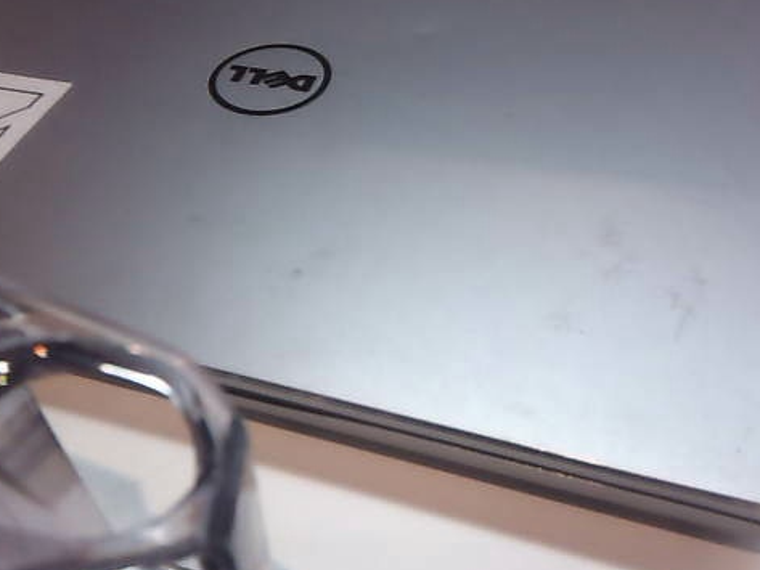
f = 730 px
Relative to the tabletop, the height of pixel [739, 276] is 2.0 centimetres.
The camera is 15.4 centimetres above the tabletop.
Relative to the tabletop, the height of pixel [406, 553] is 0.0 centimetres.
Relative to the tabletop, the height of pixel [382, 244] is 2.1 centimetres.
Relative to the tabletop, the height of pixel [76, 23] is 2.2 centimetres.
